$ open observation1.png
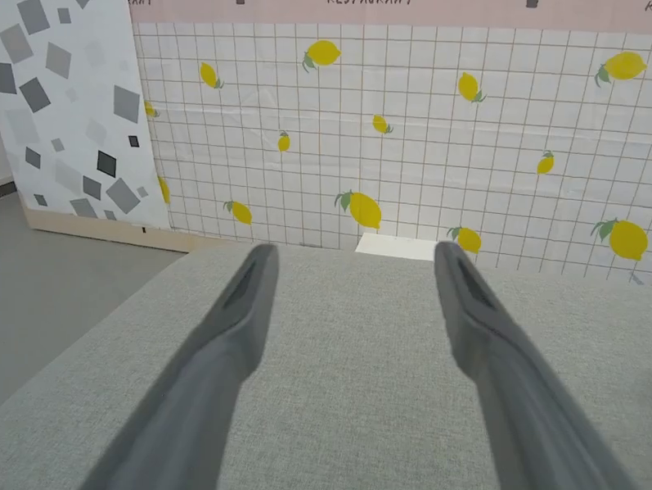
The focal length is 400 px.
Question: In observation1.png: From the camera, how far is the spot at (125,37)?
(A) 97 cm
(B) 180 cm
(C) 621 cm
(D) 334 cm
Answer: (A)

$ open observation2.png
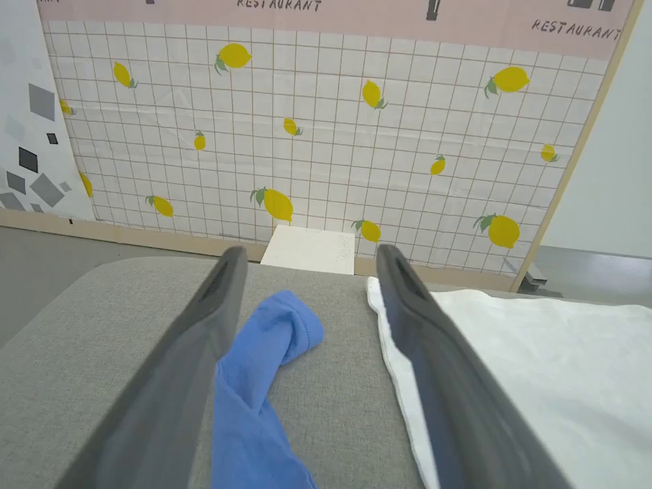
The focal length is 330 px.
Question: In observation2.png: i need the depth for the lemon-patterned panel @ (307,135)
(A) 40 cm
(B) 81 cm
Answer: (B)

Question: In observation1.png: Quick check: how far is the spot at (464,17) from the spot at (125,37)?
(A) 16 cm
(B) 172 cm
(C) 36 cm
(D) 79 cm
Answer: (D)

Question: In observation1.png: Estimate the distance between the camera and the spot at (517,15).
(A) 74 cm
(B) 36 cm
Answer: (A)

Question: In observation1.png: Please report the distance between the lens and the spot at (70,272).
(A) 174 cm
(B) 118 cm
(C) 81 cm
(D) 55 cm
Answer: (B)

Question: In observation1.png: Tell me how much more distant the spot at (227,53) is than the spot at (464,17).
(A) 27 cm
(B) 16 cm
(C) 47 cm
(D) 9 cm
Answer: (B)

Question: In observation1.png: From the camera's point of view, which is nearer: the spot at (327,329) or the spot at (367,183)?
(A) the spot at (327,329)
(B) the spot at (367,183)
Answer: (A)

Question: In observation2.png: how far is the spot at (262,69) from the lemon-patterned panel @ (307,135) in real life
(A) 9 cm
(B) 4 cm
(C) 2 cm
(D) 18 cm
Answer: (D)

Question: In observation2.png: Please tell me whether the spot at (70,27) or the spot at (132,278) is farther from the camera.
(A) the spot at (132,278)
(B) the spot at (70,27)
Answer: (B)

